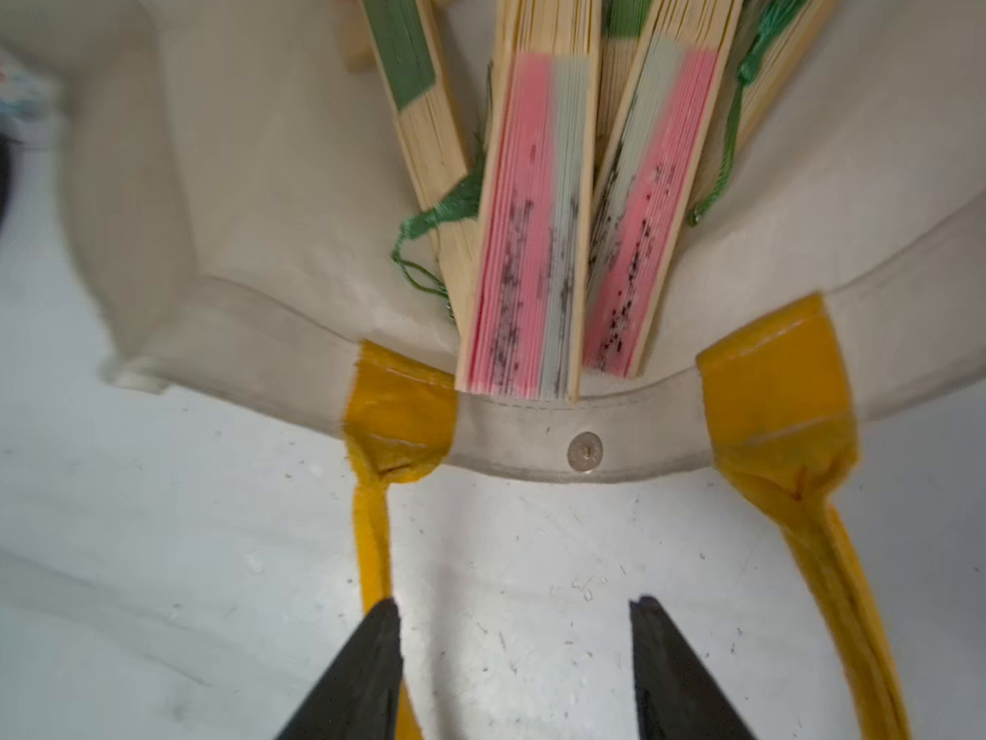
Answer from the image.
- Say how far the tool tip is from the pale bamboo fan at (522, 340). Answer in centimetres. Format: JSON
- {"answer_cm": 7.9}
